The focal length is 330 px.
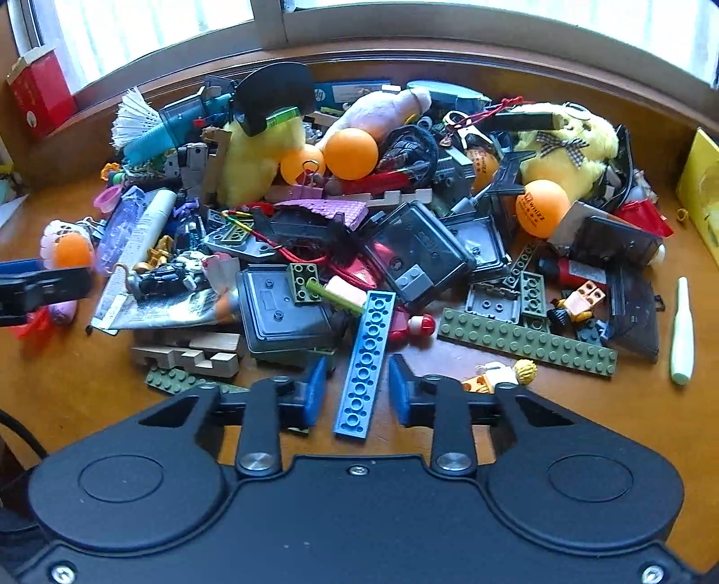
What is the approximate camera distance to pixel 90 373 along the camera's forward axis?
18.3 cm

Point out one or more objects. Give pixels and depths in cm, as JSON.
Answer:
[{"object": "small green block", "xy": [303, 280], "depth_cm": 18.9}, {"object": "desk", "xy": [90, 395], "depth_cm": 17.2}]

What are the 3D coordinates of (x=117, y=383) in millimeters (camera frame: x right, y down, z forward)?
(-162, 68, 178)

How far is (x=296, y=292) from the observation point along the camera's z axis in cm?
18.6

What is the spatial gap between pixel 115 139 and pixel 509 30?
0.476m

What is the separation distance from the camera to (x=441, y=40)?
30.8 cm

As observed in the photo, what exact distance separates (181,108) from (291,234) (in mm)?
206

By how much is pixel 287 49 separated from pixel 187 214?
0.258m

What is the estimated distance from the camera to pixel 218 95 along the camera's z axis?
0.918ft

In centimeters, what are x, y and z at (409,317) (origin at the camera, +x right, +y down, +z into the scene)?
(3.0, 1.9, 18.5)

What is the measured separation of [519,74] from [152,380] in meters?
0.394

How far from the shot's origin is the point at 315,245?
0.210 meters

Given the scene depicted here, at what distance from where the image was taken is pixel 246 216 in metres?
0.238

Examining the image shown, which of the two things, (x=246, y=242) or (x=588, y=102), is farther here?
(x=588, y=102)

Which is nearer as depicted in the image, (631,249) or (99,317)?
(631,249)

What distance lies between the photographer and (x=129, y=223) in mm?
249

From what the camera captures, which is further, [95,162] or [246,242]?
[95,162]

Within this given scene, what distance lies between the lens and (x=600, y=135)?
7.40 inches
